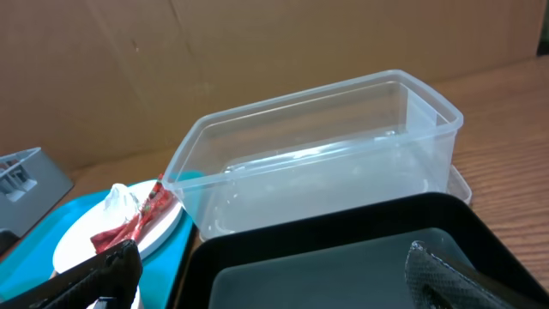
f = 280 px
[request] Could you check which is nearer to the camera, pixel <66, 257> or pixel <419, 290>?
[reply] pixel <419, 290>
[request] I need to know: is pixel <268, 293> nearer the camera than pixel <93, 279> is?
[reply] no
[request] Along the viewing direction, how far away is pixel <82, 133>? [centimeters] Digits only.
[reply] 64.5
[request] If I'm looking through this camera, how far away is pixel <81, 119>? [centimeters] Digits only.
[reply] 62.6
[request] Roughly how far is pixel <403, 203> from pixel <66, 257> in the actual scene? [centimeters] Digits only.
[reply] 43.1
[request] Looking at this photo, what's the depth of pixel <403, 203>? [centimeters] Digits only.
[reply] 27.1
